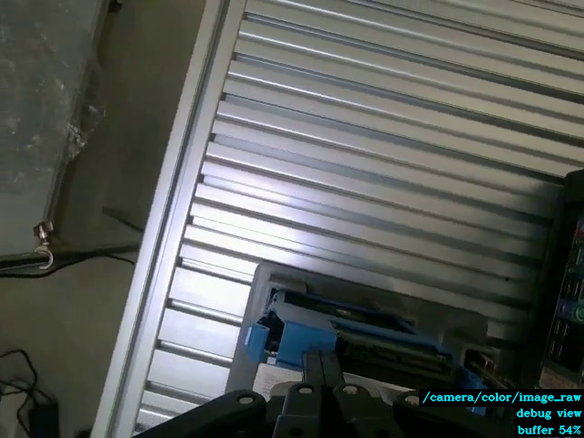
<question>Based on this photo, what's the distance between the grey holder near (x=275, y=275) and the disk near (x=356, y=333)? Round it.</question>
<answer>13 cm.</answer>
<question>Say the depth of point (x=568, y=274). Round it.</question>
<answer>30 cm.</answer>
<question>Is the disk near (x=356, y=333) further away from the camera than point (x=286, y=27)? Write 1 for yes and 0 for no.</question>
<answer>0</answer>
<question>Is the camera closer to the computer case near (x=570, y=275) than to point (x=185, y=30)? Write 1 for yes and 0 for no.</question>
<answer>1</answer>
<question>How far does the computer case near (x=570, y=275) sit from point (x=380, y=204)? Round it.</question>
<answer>17 cm.</answer>
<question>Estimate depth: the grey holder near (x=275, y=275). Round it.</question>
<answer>32 cm.</answer>
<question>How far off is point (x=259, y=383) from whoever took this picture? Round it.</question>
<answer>31 cm.</answer>
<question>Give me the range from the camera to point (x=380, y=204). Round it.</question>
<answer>33 cm.</answer>
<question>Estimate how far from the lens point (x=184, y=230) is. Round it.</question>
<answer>33 cm.</answer>
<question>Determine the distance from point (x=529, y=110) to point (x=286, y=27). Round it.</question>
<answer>24 cm.</answer>
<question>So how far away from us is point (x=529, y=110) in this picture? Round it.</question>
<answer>33 cm.</answer>
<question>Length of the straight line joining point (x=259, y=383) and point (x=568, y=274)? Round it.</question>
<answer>28 cm.</answer>
